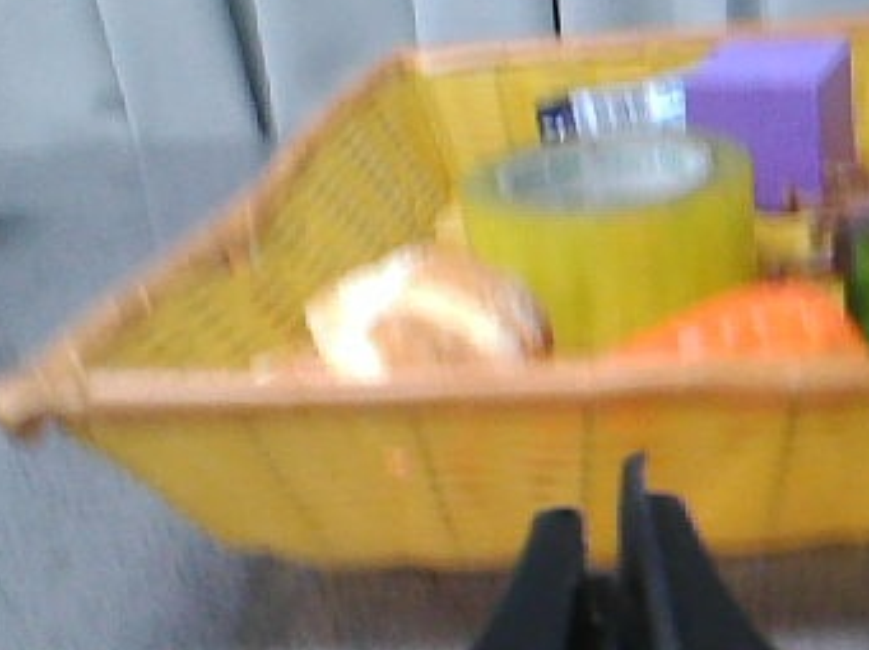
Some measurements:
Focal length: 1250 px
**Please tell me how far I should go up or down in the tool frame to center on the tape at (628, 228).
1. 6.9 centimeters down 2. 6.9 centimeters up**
1. 6.9 centimeters down

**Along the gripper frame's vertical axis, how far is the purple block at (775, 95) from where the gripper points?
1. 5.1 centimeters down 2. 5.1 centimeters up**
1. 5.1 centimeters down

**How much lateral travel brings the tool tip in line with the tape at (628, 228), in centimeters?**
0.8 centimeters right.

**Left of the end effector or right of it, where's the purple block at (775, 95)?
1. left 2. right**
2. right

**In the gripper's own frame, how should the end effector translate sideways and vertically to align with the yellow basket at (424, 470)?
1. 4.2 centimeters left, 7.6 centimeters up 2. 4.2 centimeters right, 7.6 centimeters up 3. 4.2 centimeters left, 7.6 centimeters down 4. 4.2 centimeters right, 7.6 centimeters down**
3. 4.2 centimeters left, 7.6 centimeters down

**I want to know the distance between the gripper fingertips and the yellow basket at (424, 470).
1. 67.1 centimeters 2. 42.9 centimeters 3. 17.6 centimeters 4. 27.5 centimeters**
3. 17.6 centimeters

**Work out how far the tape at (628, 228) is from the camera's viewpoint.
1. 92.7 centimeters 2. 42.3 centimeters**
2. 42.3 centimeters

